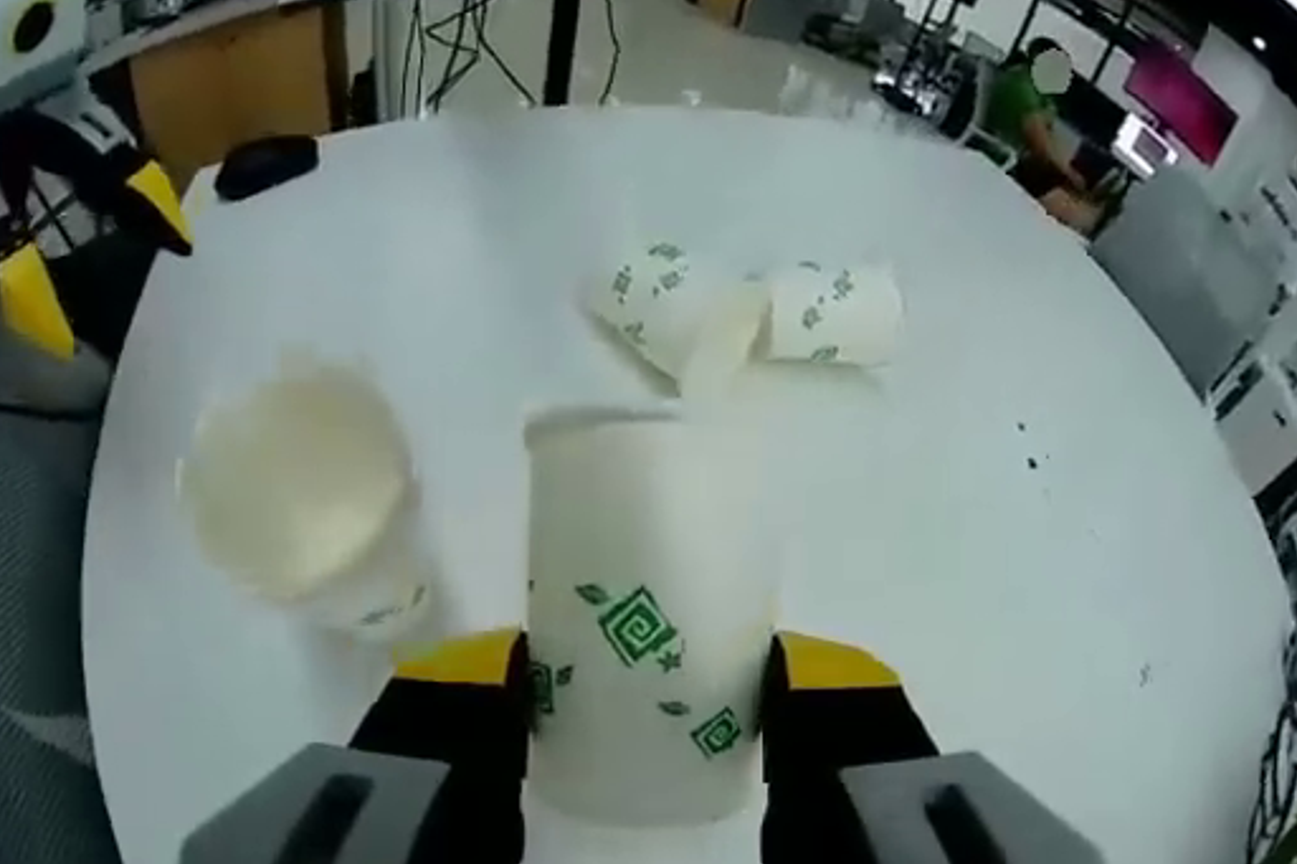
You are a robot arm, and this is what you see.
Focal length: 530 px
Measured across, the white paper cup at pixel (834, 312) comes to 6 cm.
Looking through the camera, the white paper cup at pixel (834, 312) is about 29 cm away.
